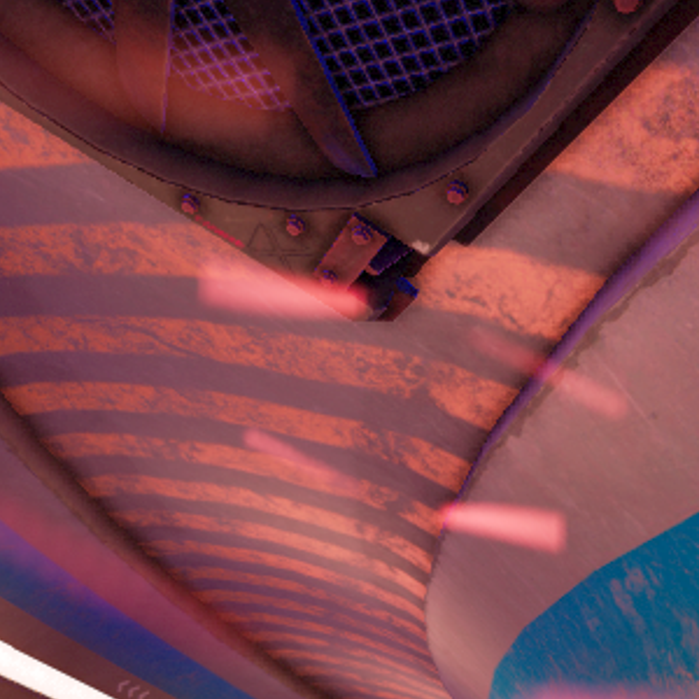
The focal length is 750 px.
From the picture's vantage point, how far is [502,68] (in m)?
4.68

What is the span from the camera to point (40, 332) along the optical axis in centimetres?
1155

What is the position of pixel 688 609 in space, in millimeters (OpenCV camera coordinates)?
(3040, 2333, 6251)

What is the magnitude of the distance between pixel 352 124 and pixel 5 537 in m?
15.1

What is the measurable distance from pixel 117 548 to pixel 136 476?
3.42m

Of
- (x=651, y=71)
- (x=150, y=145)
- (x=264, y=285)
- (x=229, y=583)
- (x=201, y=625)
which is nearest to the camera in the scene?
(x=651, y=71)

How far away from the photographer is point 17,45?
602 centimetres

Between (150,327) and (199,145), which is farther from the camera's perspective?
(150,327)

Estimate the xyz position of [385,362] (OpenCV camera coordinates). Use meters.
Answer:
(0.44, 0.18, 8.61)

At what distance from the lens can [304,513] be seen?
1388 centimetres

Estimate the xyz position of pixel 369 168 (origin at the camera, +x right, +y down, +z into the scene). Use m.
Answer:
(0.15, -1.20, 5.22)

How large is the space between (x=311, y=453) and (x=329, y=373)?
2523mm

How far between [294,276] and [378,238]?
3.50ft

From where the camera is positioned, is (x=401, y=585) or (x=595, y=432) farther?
(x=401, y=585)

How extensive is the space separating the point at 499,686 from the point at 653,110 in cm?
1013

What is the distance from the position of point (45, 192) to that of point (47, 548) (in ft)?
37.5

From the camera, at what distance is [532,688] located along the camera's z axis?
10353mm

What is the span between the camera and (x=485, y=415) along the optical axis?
8057 mm

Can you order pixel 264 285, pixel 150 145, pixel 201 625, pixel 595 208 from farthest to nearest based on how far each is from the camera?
pixel 201 625 > pixel 264 285 > pixel 150 145 > pixel 595 208

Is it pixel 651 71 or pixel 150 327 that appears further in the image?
pixel 150 327

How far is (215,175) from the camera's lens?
601 cm

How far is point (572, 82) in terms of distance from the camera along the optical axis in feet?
13.1

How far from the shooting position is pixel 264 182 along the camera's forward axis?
5.92m
